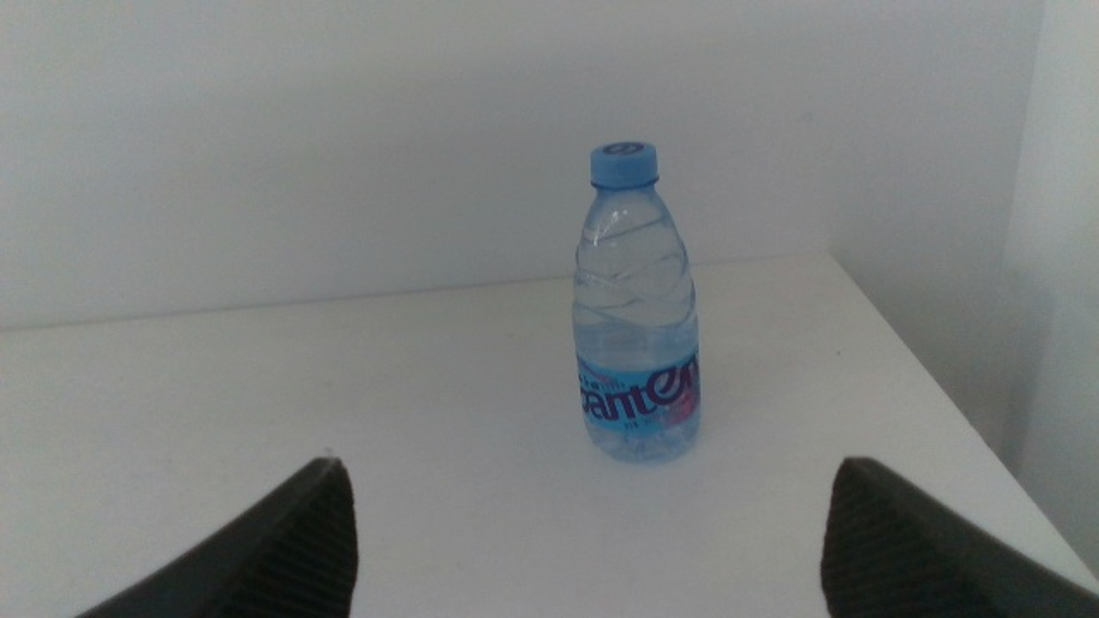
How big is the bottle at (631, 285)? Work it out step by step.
Physical size: about 16.3 cm
Endpoints: (623, 142), (643, 461)
Size in the image = sqrt((643 - 623)^2 + (461 - 142)^2) = 320 px
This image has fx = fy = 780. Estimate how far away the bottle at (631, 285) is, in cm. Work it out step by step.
Depth = focal length * physical size / size in the image = 780 * 16.3 / 320 = 39.7 cm
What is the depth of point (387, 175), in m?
0.617
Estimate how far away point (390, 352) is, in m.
0.561
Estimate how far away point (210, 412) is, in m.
0.511
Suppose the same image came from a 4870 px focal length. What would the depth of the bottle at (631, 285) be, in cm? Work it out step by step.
Depth = focal length * physical size / size in the image = 4870 * 16.3 / 320 = 248.1 cm
